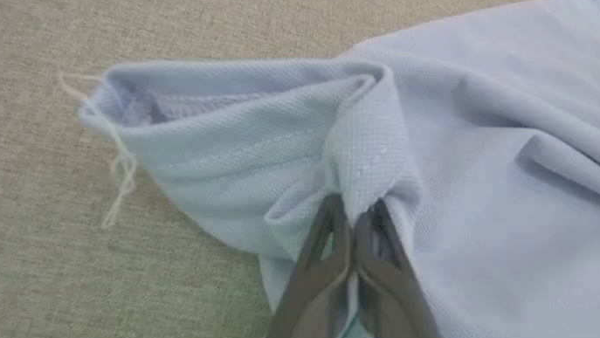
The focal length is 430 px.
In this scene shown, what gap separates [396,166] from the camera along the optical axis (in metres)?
0.097

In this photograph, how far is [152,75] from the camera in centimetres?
12.8

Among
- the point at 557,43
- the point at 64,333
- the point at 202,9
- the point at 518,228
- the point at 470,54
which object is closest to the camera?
the point at 64,333

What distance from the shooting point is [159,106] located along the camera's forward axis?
13.2cm

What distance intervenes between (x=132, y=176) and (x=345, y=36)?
0.118 meters

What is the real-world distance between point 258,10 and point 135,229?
0.114 meters

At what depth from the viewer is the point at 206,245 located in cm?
14.3

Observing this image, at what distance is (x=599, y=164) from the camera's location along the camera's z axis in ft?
0.596

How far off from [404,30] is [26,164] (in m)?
0.168

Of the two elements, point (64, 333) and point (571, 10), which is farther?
point (571, 10)

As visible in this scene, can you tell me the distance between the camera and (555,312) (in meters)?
0.140

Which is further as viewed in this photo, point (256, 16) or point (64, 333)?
point (256, 16)

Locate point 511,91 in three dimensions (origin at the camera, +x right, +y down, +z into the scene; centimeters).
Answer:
(9.4, -3.5, 18.1)

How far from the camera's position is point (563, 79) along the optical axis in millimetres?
223

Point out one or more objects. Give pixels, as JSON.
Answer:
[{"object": "loose white thread", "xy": [117, 165]}]

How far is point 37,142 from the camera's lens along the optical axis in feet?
0.478

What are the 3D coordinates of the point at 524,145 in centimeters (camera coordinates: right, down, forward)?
(9.9, -1.1, 17.9)

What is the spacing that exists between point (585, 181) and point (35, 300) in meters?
0.212
